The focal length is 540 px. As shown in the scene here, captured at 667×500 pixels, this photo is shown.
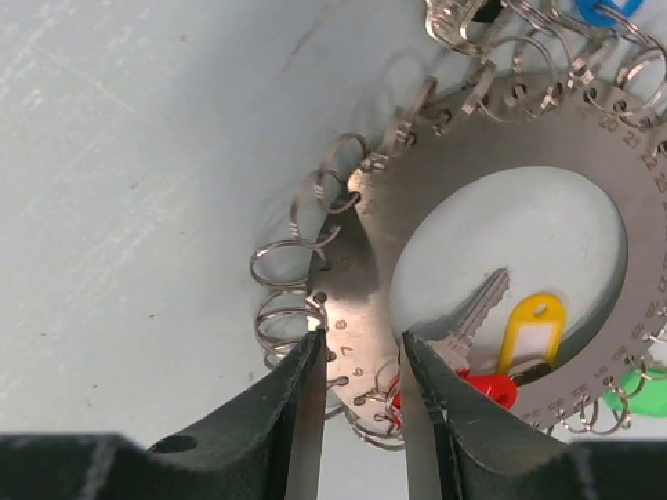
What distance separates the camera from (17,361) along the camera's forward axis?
16.9 cm

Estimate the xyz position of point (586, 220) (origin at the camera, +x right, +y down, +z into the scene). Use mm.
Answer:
(87, -10, 181)

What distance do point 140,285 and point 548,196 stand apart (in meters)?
0.132

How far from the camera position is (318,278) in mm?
170

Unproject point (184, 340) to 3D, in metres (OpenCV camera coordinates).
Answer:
(-0.048, 0.029, 0.176)

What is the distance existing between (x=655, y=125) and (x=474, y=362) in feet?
0.334

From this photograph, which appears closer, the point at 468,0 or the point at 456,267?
the point at 468,0

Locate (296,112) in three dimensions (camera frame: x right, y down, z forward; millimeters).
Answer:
(-10, -37, 149)

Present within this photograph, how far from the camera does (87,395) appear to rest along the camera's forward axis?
7.06 inches

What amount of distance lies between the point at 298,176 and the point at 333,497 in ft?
0.477

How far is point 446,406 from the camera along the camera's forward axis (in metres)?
0.088

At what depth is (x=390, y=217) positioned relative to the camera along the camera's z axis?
0.541 feet

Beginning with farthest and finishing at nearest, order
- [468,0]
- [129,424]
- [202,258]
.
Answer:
[129,424], [202,258], [468,0]

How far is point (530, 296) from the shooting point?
0.191m

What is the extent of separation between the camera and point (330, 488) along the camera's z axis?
0.223m

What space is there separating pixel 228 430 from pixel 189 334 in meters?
0.099

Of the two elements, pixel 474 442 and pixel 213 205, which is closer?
pixel 474 442

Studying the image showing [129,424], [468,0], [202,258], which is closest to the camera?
[468,0]

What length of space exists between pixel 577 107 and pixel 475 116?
3.4 cm

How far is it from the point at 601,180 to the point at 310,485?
0.441ft

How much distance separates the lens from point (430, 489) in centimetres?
7.8

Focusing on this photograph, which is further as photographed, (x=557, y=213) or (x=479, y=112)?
(x=557, y=213)

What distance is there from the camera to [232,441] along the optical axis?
75mm
